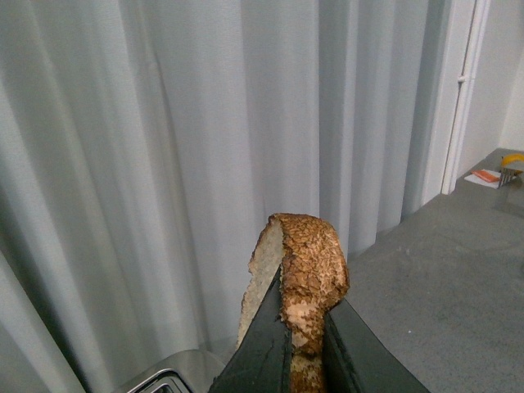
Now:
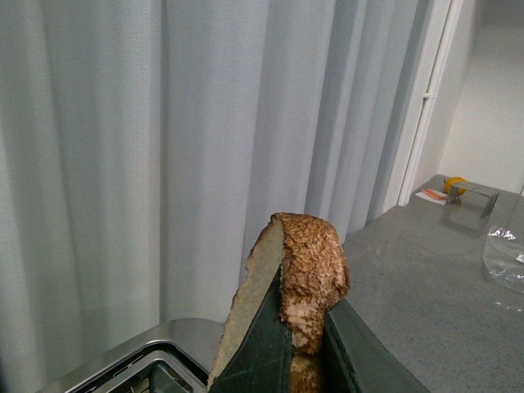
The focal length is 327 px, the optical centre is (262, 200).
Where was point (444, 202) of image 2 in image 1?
[497, 185]
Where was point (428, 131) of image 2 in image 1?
[471, 112]
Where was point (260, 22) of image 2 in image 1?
[239, 92]
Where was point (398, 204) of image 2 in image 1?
[442, 192]
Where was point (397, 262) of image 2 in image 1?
[426, 261]
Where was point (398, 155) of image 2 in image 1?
[433, 147]
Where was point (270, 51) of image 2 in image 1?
[263, 99]
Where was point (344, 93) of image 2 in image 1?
[346, 115]
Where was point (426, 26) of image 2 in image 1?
[446, 13]
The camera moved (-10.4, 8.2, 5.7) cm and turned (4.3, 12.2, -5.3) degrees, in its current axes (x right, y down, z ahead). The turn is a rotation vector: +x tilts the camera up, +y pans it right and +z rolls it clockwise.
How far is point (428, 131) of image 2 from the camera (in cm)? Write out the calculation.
Same point in image 1: (471, 112)
Lens distortion: small
Without the rotation = (471, 112) rotated by (-4.3, -12.2, 5.3) degrees = (387, 160)
Parallax in x = 387 - 428 = -41 px
Pixels from centre = 387 - 262 = 125 px
Depth = (focal length * move right - pixels from centre * move ahead) / parallax = (327 * (-10.4) - 125 * 5.7) / (-41) = (-3400.8 - 712.5) / (-41) = -4113.3 / (-41) = 100.3 cm
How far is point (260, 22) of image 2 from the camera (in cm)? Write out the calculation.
Same point in image 1: (239, 92)
Lens distortion: small
Without the rotation = (239, 92) rotated by (-4.3, -12.2, 5.3) degrees = (178, 110)
Parallax in y = 110 - 22 = 88 px
Pixels from centre = 110 - 200 = -90 px
Depth = (focal length * move down - pixels from centre * move ahead) / parallax = (327 * 8.2 - (-90) * 5.7) / 88 = (2681.4 - (-513)) / 88 = 3194.4 / 88 = 36.3 cm
